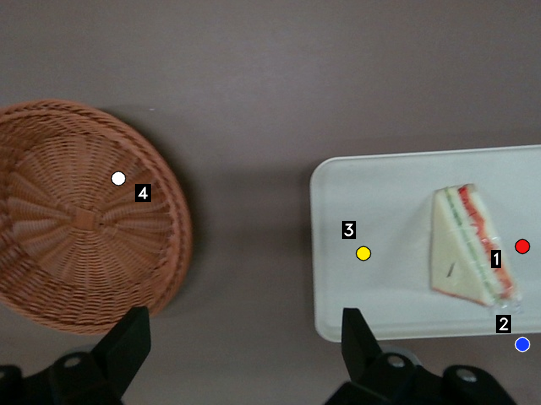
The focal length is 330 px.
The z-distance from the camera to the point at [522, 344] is forty-seven centimetres.
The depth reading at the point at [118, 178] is forty-one centimetres.
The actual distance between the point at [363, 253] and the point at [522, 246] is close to twenty-one centimetres.
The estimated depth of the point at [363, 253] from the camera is forty-four centimetres.
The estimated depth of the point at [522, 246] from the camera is forty-three centimetres.
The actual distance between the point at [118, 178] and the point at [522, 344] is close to sixty-one centimetres.
